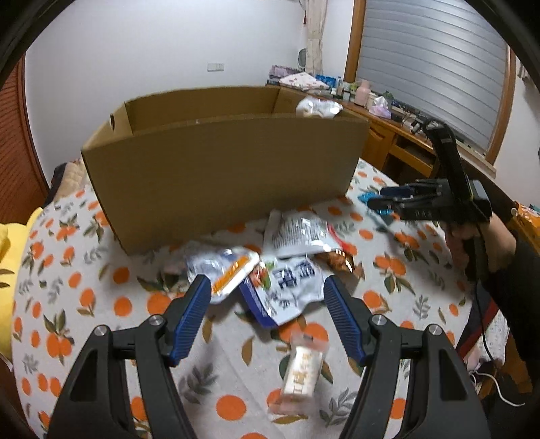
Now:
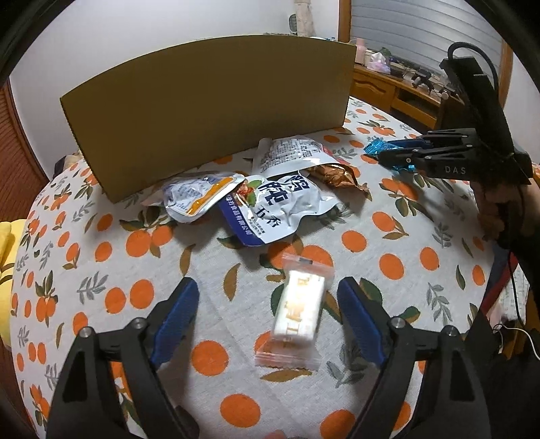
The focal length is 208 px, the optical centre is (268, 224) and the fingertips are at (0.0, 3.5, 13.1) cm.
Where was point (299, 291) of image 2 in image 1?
[303, 363]
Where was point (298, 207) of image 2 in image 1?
[305, 291]
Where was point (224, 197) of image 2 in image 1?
[243, 279]
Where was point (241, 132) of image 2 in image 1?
[253, 203]
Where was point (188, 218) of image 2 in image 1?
[213, 299]
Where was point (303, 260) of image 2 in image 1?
[306, 336]
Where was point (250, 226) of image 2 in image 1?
[265, 307]
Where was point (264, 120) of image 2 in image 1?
[277, 194]
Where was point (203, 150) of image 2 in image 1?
[219, 219]
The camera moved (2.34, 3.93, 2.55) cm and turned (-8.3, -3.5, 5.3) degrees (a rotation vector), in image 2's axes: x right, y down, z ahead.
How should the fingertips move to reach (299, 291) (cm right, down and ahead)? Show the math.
Match in image 1: (303, 363)
Lens distortion: too large to triangulate
Depth: about 10.0 cm
Right of the camera: about 1.6 cm
Down from the camera: about 3.4 cm
Offset = (right, down, depth) - fingertips = (1.6, 3.4, 10.0) - (0.0, 3.5, 13.1) = (1.6, -0.1, -3.1) cm
Between the fingers? maybe
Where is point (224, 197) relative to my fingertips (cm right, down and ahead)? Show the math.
Match in image 1: (243, 279)
Lens distortion: small
Corrected for the turn = (243, 279) rotated by (8.3, 3.5, -5.3) degrees = (260, 249)
Shift in y = 249 - 197 = 52 px
Pixels from centre = 249 - 224 = 25 px
Depth = (focal length * move down - pixels from centre * move ahead) / shift = (208 * 3.93 - 25 * 2.55) / 52 = (817.44 - 63.75) / 52 = 753.69 / 52 = 14.5 cm
Right of the camera = (x - centre x) * depth / focal length = (224 - 268) * 14.5 / 208 = -3.1 cm
Down from the camera = (y - centre y) * depth / focal length = (197 - 224) * 14.5 / 208 = -1.9 cm
Offset = (right, down, depth) - fingertips = (-3.1, -1.9, 14.5) - (0.0, 3.5, 13.1) = (-3.1, -5.4, 1.4) cm
Between the fingers? no
